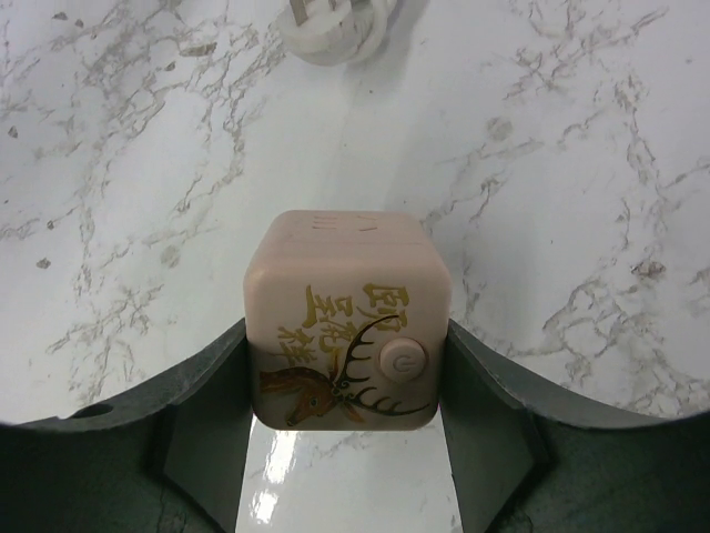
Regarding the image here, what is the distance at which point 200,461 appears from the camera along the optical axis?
0.289 feet

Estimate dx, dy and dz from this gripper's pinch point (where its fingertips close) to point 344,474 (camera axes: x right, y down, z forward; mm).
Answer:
(-2, 78, 58)

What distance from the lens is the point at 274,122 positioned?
0.825ft

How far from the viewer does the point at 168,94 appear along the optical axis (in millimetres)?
274

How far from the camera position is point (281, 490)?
0.212 m

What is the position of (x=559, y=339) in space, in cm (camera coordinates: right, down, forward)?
(9.4, 3.2, 19.5)

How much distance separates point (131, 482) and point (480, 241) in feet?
0.598

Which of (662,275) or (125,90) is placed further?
(125,90)

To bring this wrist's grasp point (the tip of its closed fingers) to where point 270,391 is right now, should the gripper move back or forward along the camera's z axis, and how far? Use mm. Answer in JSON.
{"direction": "back", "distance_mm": 28}

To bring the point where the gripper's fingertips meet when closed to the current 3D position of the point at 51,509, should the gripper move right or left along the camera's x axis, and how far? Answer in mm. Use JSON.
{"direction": "left", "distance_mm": 33}

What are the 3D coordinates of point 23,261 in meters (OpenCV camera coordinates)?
(-0.213, -0.004, 0.277)

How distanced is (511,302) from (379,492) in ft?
0.354

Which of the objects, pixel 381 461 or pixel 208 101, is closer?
pixel 381 461

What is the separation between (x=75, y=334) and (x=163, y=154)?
12.1cm

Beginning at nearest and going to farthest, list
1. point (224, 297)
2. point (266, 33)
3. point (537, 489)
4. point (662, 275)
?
point (537, 489) < point (662, 275) < point (224, 297) < point (266, 33)

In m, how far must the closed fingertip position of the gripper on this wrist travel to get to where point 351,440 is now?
0.086

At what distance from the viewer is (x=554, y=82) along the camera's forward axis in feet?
0.714

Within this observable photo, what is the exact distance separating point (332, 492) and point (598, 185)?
193mm

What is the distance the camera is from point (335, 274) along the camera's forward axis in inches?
4.42

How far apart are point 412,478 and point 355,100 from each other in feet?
0.645

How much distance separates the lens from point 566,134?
0.693 feet

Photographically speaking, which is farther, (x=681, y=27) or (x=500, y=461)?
(x=681, y=27)

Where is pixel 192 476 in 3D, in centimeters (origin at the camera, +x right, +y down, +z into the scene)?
(-3.1, 4.1, 8.4)

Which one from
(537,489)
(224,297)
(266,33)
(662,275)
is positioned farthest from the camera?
(266,33)

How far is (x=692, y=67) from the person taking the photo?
0.203m

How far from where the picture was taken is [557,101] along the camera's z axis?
215 millimetres

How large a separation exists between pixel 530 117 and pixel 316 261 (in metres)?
0.161
